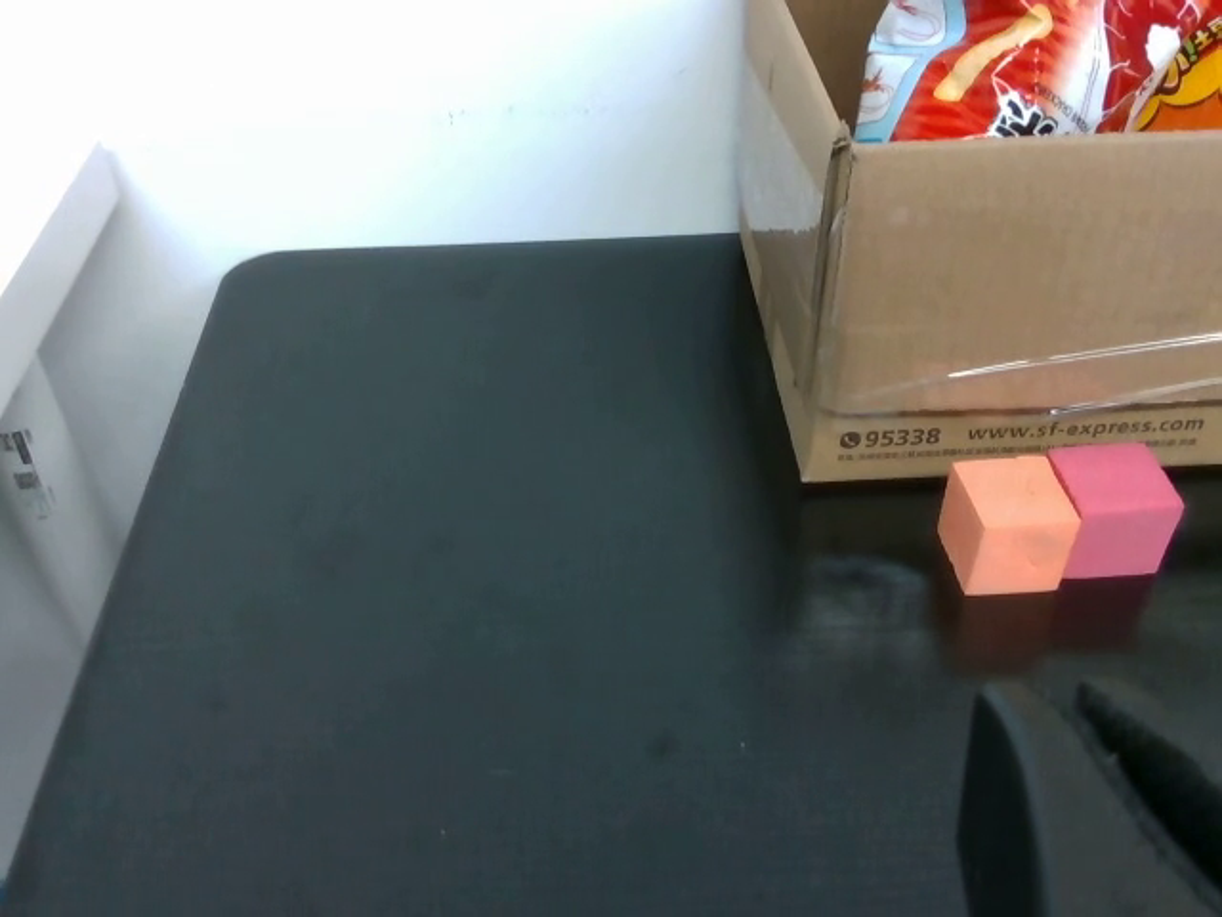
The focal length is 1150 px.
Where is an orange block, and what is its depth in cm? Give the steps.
Position in the image: (1007, 526)
Edge pixels: (938, 530), (1079, 521)
Apparent size = √((1079 - 938)² + (530 - 521)²) = 141 px
Actual size ≈ 5.3 cm
Depth = focal length × actual size / apparent size = 1150 × 5.3 / 141 = 43.2 cm
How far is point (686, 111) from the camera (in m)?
0.600
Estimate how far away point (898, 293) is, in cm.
41.1
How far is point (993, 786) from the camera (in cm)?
10.0
